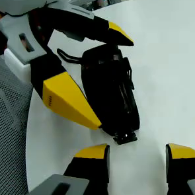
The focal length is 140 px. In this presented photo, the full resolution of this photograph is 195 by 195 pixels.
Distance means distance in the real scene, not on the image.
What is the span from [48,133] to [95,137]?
83 millimetres

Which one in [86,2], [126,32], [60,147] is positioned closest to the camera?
[60,147]

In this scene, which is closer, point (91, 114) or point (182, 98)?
point (91, 114)

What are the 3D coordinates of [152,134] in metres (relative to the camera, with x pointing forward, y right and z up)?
(0.153, 0.063, -0.046)

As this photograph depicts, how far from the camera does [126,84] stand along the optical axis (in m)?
0.119

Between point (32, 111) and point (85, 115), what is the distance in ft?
0.670

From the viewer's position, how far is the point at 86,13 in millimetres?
162

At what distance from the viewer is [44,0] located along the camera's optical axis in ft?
0.401

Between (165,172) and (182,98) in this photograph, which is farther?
(182,98)

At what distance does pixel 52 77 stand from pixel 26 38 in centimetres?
4.3

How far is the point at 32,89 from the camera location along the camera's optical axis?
1.006ft

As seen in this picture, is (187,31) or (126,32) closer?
(187,31)

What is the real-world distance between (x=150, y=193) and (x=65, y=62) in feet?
0.926

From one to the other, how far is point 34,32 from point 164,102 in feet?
0.556

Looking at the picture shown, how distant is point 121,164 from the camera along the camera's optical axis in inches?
5.87

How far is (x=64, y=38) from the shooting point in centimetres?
37.3

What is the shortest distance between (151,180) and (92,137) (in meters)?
0.090

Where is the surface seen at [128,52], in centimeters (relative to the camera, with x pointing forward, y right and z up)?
(24.6, 5.5, 8.5)

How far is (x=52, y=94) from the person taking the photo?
8.5cm

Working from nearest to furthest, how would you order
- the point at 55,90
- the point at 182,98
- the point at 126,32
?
the point at 55,90
the point at 182,98
the point at 126,32

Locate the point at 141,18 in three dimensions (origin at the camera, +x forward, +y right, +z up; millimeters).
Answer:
(303, 104, 203)

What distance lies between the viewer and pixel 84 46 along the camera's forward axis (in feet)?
1.008

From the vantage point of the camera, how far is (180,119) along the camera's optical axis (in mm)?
147
